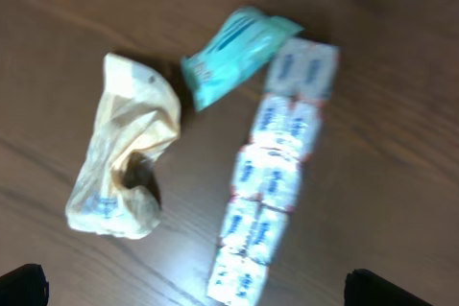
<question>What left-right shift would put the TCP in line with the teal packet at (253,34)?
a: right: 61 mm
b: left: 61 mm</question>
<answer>a: right: 61 mm</answer>
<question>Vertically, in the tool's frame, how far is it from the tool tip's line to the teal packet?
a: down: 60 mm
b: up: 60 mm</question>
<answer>b: up: 60 mm</answer>
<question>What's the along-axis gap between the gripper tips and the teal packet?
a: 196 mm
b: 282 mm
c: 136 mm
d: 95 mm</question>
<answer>b: 282 mm</answer>
